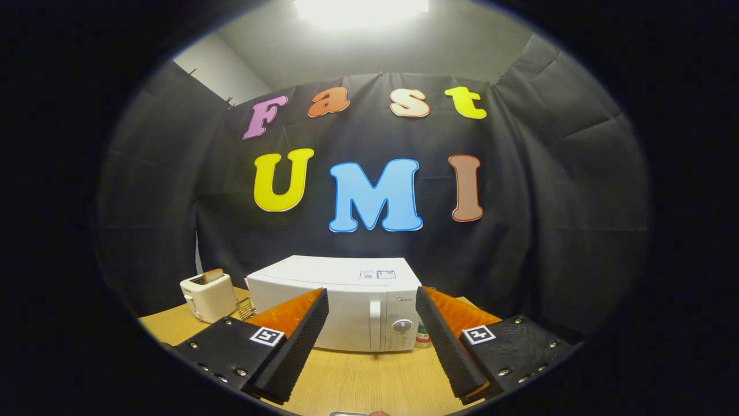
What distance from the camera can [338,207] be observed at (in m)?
0.71

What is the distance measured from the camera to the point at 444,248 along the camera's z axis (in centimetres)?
68.7

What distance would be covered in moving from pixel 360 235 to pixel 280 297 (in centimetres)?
42.1

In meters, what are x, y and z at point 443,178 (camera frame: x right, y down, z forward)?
(0.269, -0.164, 0.694)

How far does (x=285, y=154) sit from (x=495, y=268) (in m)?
1.08

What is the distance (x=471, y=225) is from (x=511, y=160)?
39.5 cm

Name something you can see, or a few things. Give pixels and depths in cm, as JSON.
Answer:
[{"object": "closed microwave", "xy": [340, 306], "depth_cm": 32.5}]

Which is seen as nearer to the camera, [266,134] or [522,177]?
[522,177]

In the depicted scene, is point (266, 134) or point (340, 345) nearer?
point (340, 345)

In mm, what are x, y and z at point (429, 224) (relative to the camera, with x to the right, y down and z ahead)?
(207, 39, 691)

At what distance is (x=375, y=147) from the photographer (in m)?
0.73

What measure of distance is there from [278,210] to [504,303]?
109.3cm

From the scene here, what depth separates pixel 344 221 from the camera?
2.333 feet

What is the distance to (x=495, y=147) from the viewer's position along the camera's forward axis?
677mm

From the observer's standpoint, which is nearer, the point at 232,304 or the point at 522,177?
the point at 232,304

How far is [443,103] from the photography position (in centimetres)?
73.0

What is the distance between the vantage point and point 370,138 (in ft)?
2.41

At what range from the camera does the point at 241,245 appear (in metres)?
0.71
